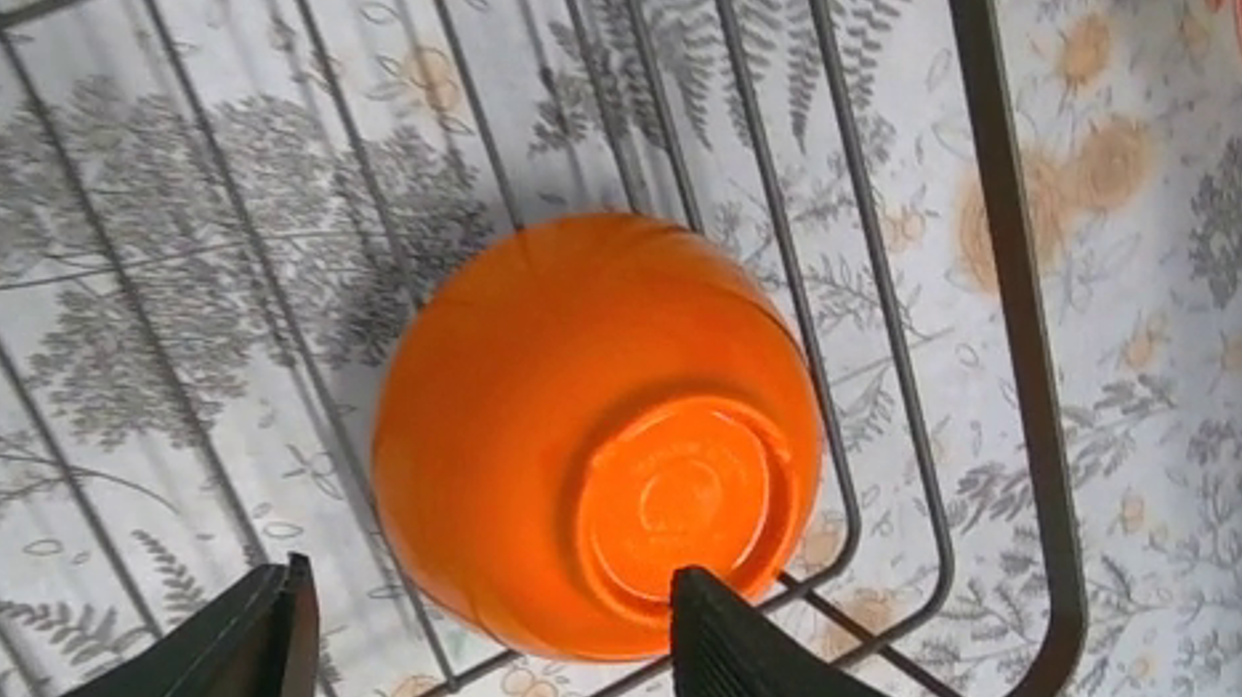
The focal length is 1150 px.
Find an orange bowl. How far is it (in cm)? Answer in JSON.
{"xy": [594, 426], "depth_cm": 24.0}
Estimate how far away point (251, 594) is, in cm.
13.0
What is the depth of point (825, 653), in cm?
38.3
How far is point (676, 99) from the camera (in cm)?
31.2
